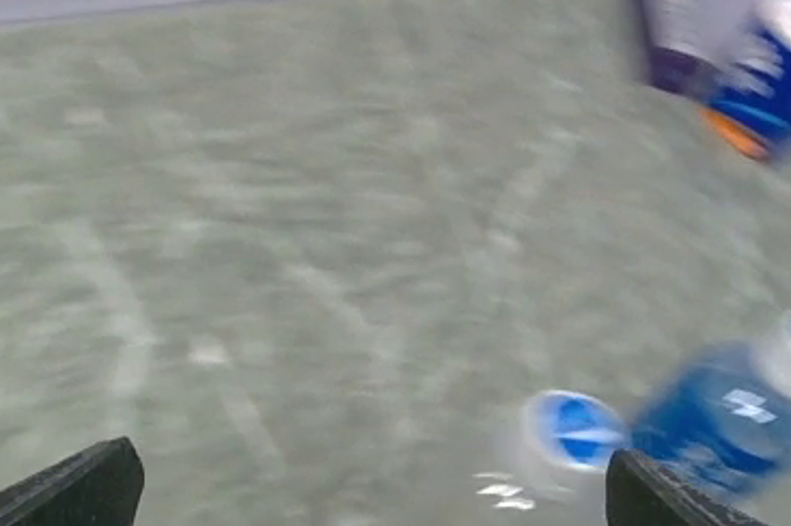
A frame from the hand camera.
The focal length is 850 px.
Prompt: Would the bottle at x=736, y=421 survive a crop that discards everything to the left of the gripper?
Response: yes

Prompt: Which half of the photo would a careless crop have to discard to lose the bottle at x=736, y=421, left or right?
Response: right

